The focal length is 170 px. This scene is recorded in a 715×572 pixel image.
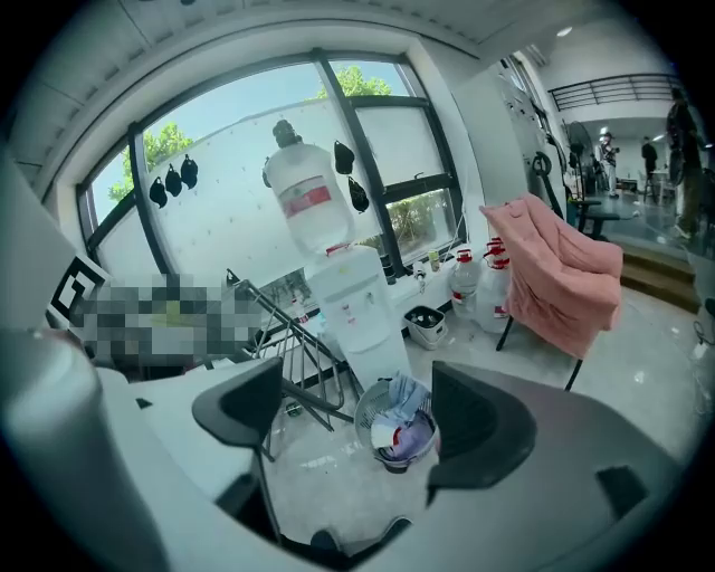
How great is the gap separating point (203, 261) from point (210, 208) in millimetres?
396

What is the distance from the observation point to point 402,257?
1.524 m

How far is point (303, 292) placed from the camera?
1328 mm

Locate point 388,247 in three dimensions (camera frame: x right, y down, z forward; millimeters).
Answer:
(273, -280, 1364)

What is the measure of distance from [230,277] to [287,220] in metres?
0.822

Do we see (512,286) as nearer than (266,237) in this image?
Yes

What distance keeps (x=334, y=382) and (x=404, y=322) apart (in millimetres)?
682

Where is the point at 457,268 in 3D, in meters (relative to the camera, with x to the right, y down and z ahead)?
(0.753, -0.093, 1.131)

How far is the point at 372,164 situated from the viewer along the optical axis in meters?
1.137

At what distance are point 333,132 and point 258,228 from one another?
93.0cm

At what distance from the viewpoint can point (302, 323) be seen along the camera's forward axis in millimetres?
1194

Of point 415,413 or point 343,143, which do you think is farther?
point 343,143

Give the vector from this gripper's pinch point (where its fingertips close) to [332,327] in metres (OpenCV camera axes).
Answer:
(-0.088, 0.140, 0.575)

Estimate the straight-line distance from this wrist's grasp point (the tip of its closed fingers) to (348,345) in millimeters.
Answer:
670

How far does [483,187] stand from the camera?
1173 millimetres

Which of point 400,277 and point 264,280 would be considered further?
point 400,277

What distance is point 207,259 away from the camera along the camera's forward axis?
100.9 centimetres

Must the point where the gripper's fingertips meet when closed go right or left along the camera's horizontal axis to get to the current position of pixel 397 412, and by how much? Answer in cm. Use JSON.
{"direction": "right", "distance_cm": 21.0}

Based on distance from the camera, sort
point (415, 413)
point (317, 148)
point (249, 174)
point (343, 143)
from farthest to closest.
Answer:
point (343, 143), point (249, 174), point (415, 413), point (317, 148)

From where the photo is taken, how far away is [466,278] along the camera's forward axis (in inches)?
42.41

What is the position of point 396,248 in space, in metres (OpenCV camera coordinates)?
(0.339, -0.273, 1.366)

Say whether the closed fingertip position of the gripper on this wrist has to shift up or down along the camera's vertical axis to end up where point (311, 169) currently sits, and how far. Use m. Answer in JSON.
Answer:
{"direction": "up", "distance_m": 0.460}

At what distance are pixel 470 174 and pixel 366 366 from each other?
1.780 meters

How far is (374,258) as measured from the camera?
65.5 centimetres

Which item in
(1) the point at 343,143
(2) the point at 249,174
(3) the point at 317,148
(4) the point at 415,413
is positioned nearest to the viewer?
(3) the point at 317,148

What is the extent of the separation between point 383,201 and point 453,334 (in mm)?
1145

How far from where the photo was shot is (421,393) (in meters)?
0.600
